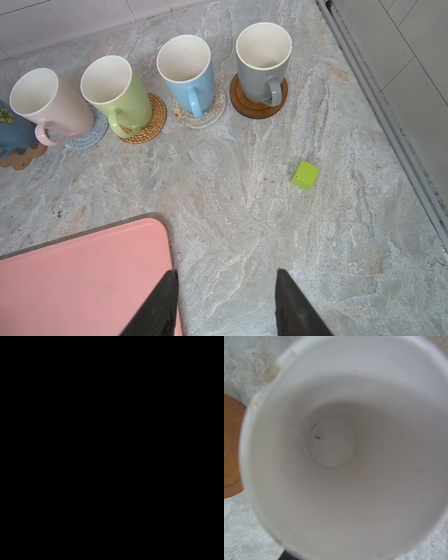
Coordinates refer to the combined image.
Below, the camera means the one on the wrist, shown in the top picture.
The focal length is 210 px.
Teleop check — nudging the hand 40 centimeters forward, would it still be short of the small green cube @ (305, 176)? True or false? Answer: false
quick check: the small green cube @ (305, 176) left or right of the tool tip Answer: right
